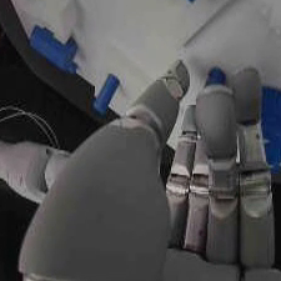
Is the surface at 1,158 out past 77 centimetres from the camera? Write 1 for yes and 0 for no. 0
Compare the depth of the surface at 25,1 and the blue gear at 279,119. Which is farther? Between the surface at 25,1 and the blue gear at 279,119, the more distant from the lens is the surface at 25,1.
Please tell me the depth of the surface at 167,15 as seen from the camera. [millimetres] The camera sees the surface at 167,15 at a depth of 92 millimetres.
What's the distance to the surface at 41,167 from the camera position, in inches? The surface at 41,167 has a depth from the camera of 13.5 inches.
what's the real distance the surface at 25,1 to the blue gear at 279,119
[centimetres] The real-world distance between the surface at 25,1 and the blue gear at 279,119 is approximately 24.9 centimetres.
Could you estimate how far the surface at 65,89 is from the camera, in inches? In this image, the depth of the surface at 65,89 is roughly 18.8 inches.
